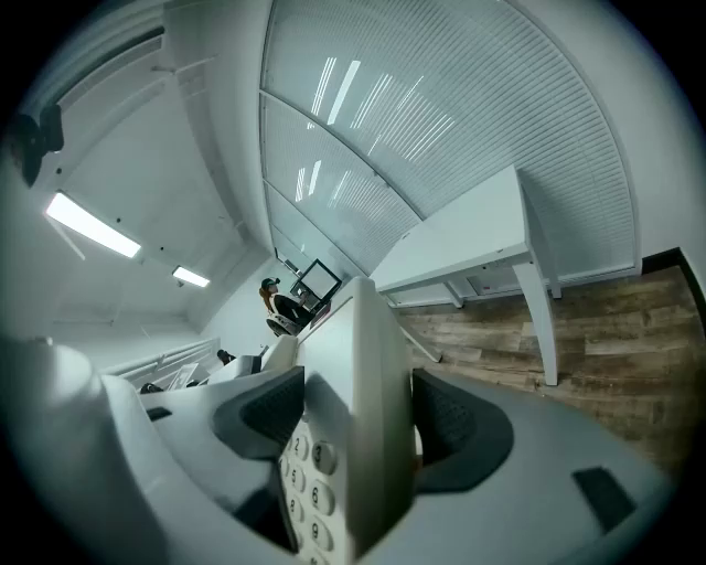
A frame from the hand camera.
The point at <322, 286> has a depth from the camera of 2.258m.
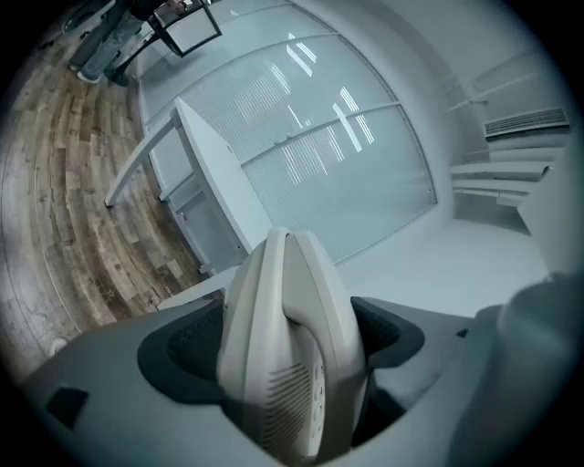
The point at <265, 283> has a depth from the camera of 0.086m.
